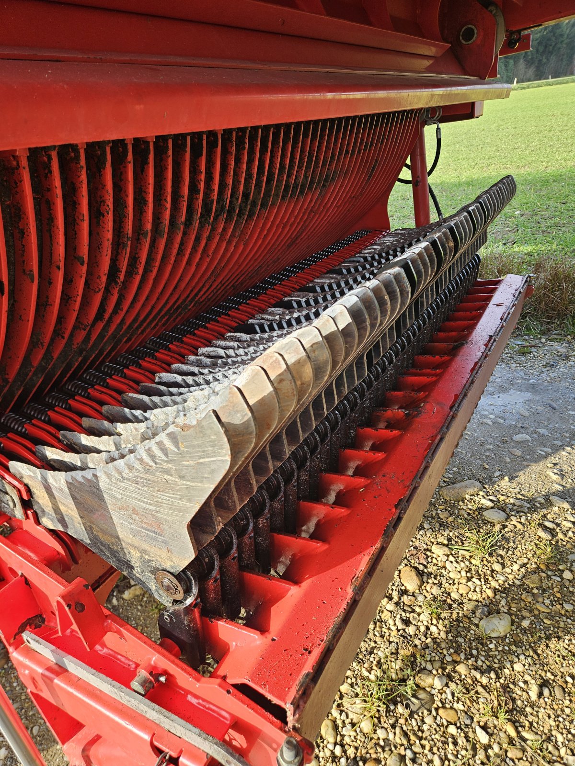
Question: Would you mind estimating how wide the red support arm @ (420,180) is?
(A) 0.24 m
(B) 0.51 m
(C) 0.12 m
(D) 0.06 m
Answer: D

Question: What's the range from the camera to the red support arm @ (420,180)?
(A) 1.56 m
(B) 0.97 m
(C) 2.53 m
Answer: C

